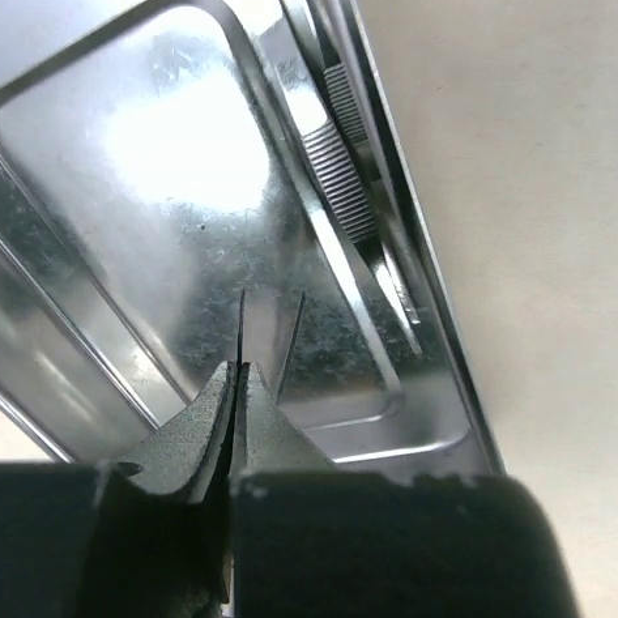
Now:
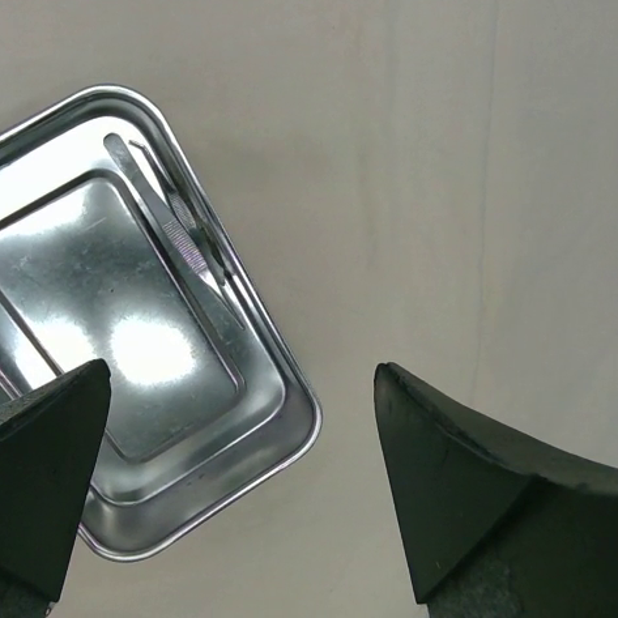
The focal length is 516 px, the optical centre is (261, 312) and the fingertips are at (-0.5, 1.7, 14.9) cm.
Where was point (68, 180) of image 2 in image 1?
[139, 4]
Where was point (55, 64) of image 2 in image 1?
out of view
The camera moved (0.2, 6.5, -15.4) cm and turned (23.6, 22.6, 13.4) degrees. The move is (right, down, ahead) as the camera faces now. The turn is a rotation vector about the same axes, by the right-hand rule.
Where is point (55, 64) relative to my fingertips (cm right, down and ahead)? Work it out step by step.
Match in image 1: out of view, so can't triangulate
Depth ≈ 26.9 cm
Right of the camera ≈ -10.9 cm
Down from the camera ≈ -13.1 cm
From the fingertips = (right, down, depth) - fingertips = (-10.9, -13.1, 26.9) - (-0.5, 1.7, 14.9) = (-10.4, -14.8, 12.0) cm
Between the fingers? no
